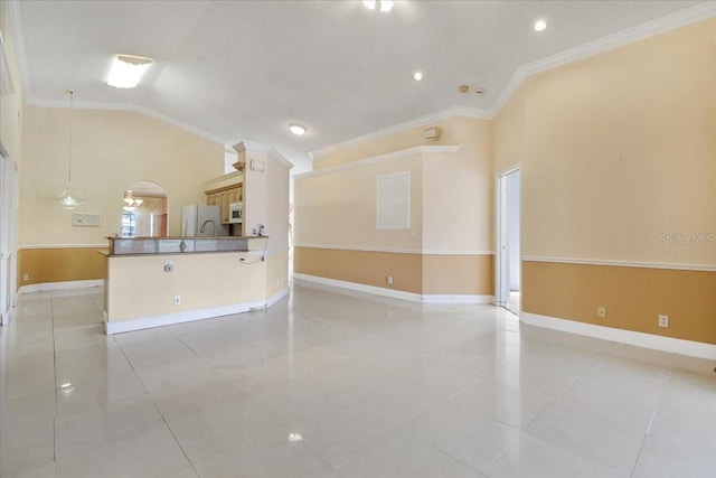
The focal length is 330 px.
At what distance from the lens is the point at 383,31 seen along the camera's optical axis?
4.13 m

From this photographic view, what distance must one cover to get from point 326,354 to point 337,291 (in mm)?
3481

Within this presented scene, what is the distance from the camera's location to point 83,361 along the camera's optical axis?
120 inches

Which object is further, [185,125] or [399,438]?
[185,125]

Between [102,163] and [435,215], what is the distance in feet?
22.7

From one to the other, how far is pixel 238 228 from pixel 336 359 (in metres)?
3.84

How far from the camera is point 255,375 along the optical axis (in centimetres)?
272

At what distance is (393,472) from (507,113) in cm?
501

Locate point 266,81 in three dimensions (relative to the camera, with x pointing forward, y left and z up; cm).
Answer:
(561, 155, 269)

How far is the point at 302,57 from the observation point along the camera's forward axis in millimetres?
4859

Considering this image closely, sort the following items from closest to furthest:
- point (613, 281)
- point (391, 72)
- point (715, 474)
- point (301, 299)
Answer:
1. point (715, 474)
2. point (613, 281)
3. point (391, 72)
4. point (301, 299)

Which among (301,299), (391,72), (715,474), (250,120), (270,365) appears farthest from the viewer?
(250,120)

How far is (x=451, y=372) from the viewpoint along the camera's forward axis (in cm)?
282

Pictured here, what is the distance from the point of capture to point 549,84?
13.5 ft

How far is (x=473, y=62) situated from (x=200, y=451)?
16.4 feet

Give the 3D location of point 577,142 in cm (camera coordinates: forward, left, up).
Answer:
(390, -260, 114)

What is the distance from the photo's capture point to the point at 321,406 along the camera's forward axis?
7.32 ft

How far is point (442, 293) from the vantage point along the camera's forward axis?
5.66m

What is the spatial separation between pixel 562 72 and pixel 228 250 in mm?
4912

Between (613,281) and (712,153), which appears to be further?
(613,281)

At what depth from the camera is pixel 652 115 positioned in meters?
3.39

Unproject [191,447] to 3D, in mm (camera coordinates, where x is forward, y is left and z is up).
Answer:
(1799, 908, -1138)

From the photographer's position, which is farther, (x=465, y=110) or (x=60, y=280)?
(x=60, y=280)
